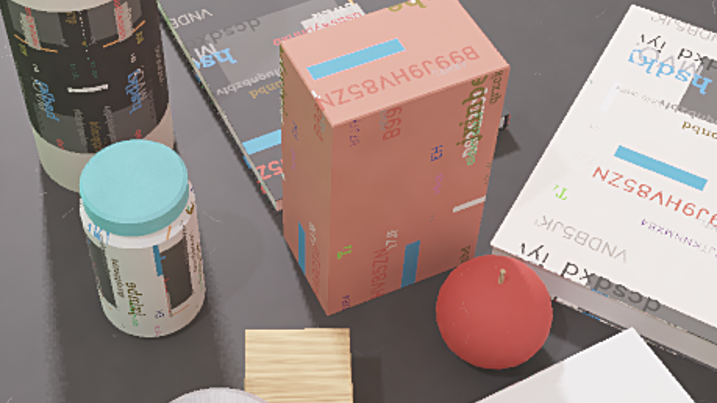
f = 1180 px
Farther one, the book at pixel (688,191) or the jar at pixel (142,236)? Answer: It's the book.
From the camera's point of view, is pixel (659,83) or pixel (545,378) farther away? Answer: It's pixel (659,83).
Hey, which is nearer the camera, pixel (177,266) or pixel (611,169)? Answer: Pixel (177,266) is in front.
